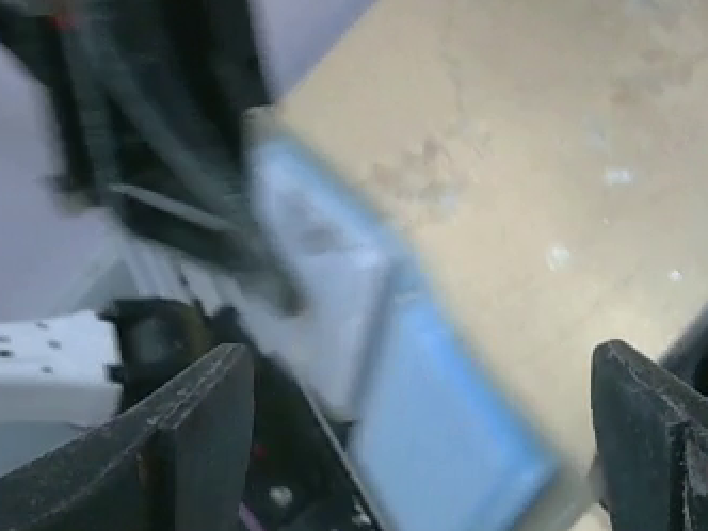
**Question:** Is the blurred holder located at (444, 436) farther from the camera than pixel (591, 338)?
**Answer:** Nope.

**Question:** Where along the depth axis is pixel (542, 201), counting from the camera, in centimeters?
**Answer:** About 60 cm from the camera.

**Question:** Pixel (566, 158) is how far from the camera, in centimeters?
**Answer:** It's about 60 cm away.

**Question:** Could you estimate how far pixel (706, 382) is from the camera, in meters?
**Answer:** It's 0.45 m away.

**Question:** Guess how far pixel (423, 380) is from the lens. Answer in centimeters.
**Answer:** Pixel (423, 380) sits about 24 cm away.

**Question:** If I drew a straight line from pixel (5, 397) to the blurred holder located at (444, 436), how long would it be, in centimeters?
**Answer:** Around 38 cm.

